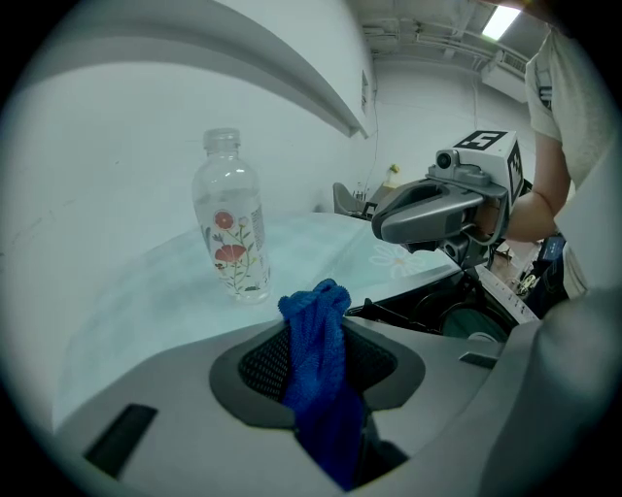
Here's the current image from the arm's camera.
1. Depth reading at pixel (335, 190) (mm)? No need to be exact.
1074
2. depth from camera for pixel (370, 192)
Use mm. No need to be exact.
2422
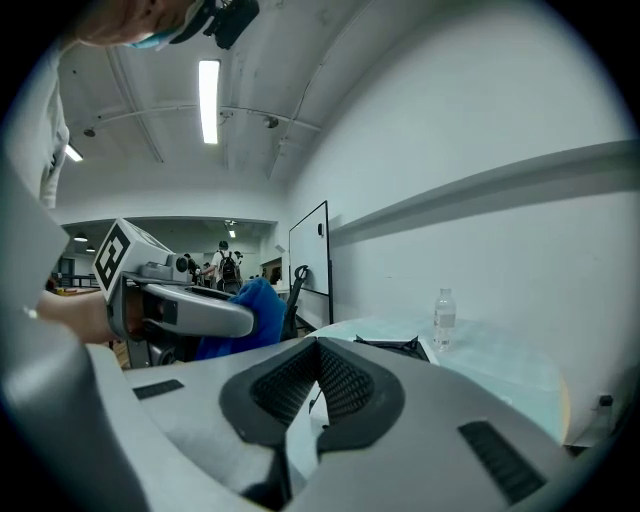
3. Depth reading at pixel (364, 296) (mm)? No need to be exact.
1377
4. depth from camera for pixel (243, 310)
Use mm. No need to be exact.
106
